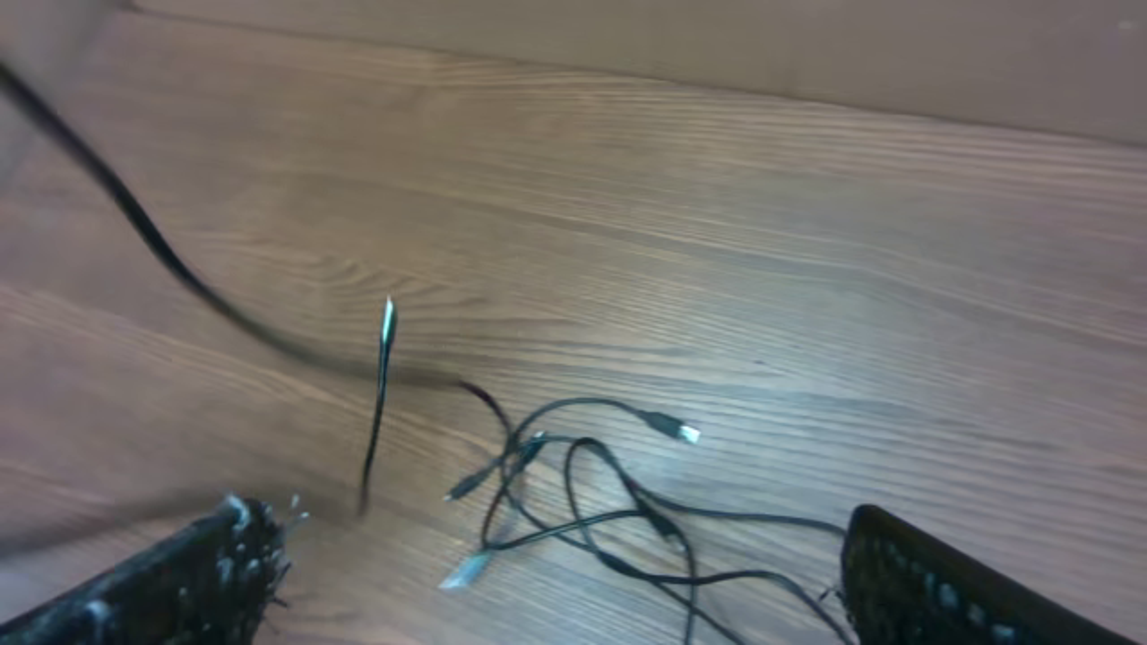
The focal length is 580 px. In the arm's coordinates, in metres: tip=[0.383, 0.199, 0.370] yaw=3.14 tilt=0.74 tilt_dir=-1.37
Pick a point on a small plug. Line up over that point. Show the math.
Small plug: pixel (667, 423)
Where the gripper would land: (659, 504)
Gap right in the image ≈ 0.009 m
Gap up in the image ≈ 0.063 m
Image right, in the arm's axes = (cos(yaw), sin(yaw)) = (cos(3.14), sin(3.14)) = (-1.000, 0.002)
Image up, in the arm's axes = (-sin(yaw), cos(yaw)) = (-0.002, -1.000)
Move = gap right × image right + gap up × image up = 0.009 × (-1.000, 0.002) + 0.063 × (-0.002, -1.000) = (-0.009, -0.063) m
Goal = tip + move = (0.383, 0.199) + (-0.009, -0.063) = (0.374, 0.136) m
Length of the move = √((-0.009)² + (-0.063)²) = 0.064 m
Lined up before the move (within 0.02 m)? 0.064 ≥ 0.02, so no
